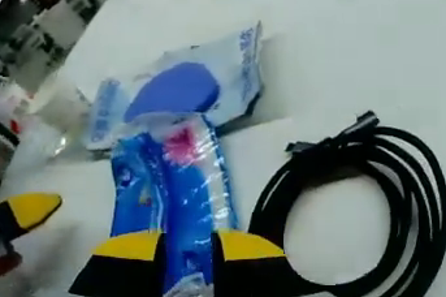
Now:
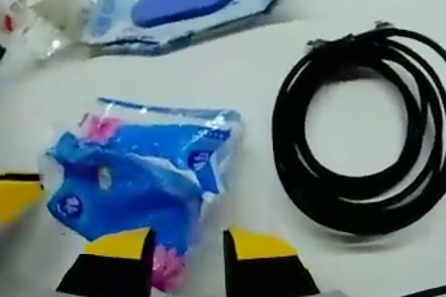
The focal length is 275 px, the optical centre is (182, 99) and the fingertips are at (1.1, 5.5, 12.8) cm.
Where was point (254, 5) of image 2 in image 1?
[234, 109]
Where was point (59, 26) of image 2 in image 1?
[61, 129]
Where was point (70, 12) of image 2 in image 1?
[70, 117]
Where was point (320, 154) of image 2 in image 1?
[301, 266]
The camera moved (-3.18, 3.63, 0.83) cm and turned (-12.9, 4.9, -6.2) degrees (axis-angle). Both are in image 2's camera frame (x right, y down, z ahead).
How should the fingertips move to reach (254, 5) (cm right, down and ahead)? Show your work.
In image 1: (234, 109)
Lens distortion: too large to triangulate
Estimated depth ≈ 20.2 cm
Right of the camera ≈ 5.6 cm
Down from the camera ≈ -7.3 cm
Offset = (right, down, depth) − fingertips = (5.6, -7.3, 20.2) − (1.1, 5.5, 12.8) = (4.5, -12.8, 7.4) cm
If I closed now, would that point be between the fingertips? no
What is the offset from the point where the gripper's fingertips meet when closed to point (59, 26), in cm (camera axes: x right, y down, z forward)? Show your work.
In image 1: (61, 129)
Lens distortion: too large to triangulate
Estimated depth ≈ 28.8 cm
Right of the camera ≈ -14.2 cm
Down from the camera ≈ -8.4 cm
Offset = (right, down, depth) − fingertips = (-14.2, -8.4, 28.8) − (1.1, 5.5, 12.8) = (-15.3, -13.9, 16.0) cm
If I closed now, would that point be between the fingertips? no
